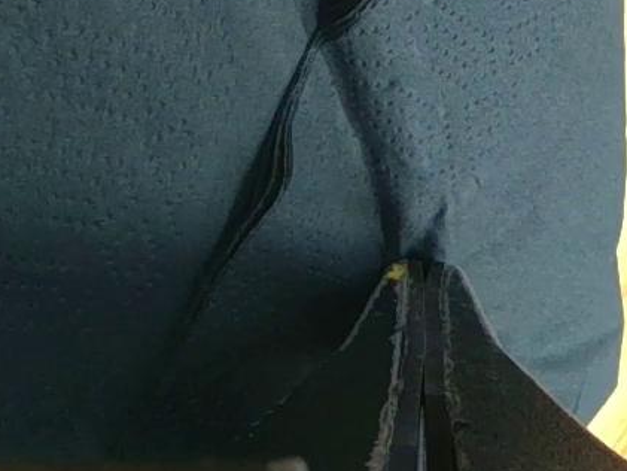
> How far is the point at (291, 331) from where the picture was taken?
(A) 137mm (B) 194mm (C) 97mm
A
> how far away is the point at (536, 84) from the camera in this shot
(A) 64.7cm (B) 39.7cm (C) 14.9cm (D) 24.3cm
C
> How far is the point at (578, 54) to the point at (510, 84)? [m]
0.018m.
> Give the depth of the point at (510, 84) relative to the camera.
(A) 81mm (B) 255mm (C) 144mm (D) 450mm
C
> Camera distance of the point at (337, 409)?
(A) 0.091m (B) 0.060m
A
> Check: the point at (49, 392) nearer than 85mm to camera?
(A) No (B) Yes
A
